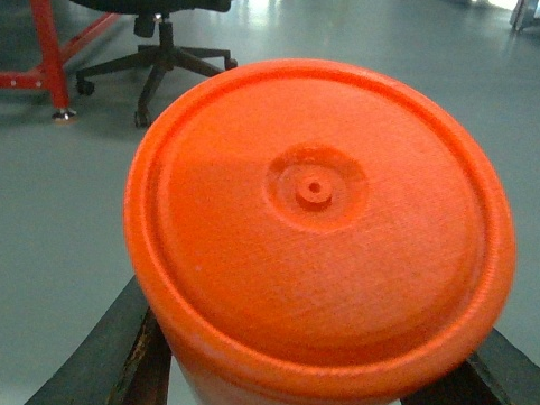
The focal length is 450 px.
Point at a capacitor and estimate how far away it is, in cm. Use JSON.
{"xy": [320, 237], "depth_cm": 6.1}
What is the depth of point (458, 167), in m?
0.06
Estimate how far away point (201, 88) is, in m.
0.07
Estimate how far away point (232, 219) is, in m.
0.06
